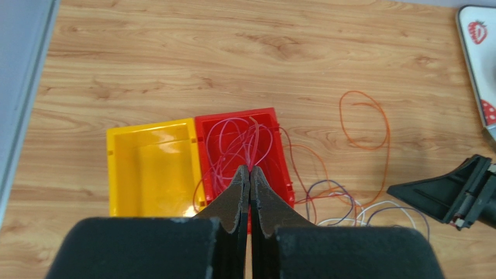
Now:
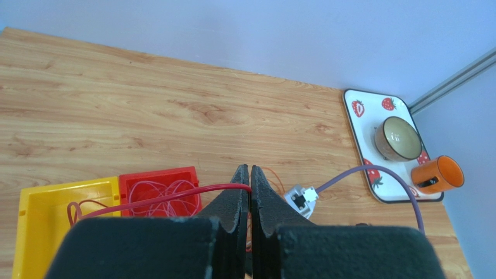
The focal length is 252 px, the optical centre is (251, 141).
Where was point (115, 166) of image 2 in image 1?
[187, 109]
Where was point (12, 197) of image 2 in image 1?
[100, 138]
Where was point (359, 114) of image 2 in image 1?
[477, 41]
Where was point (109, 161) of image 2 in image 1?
[181, 103]
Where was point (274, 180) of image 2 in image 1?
[360, 125]
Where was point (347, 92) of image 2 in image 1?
[463, 10]
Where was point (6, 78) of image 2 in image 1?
[79, 20]
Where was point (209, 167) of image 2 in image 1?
[285, 110]
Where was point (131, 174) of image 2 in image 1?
[206, 116]
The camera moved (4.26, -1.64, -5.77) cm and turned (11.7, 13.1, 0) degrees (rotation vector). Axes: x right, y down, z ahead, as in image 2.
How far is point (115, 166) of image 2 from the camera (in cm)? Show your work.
Match in image 1: (187, 109)
Lens distortion: small
With the camera's turn undone = (187, 109) rotated by (-11.7, -13.1, 0) degrees = (121, 160)
Disparity in x = 121 - 115 = 6 px, too small to triangulate
Depth by eye ≈ 47.0 cm
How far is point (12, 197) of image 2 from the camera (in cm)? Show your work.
Match in image 1: (100, 138)
Lens distortion: small
With the camera's turn undone = (100, 138) rotated by (-11.7, -13.1, 0) degrees = (3, 195)
Disparity in x = 3 - 12 = -9 px, too small to triangulate
Depth by eye ≈ 39.9 cm
